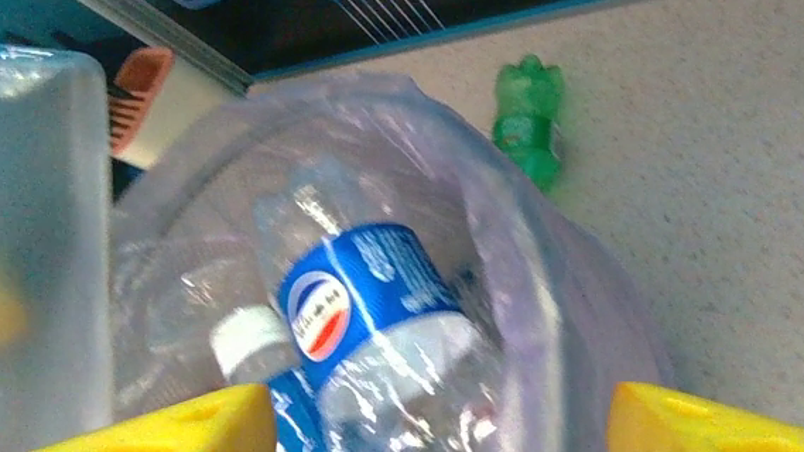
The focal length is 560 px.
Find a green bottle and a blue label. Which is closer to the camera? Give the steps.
Green bottle: at (529, 88), depth: about 47.9 cm
Blue label: at (370, 278), depth: about 17.4 cm
Depths: 17.4 < 47.9
Closer: blue label
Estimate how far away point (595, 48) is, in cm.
52.3
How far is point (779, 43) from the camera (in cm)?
42.3
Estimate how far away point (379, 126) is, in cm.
21.6
